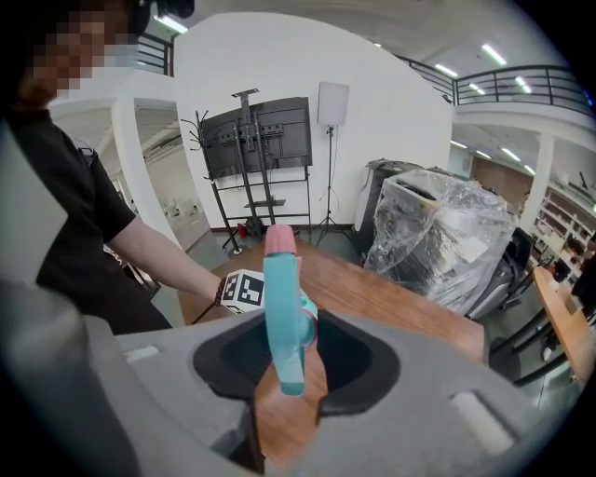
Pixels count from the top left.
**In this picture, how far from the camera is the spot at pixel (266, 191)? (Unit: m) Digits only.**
1.35

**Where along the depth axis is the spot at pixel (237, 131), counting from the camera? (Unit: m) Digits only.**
1.04

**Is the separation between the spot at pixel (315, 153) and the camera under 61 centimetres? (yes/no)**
no

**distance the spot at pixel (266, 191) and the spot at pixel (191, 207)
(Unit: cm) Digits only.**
355

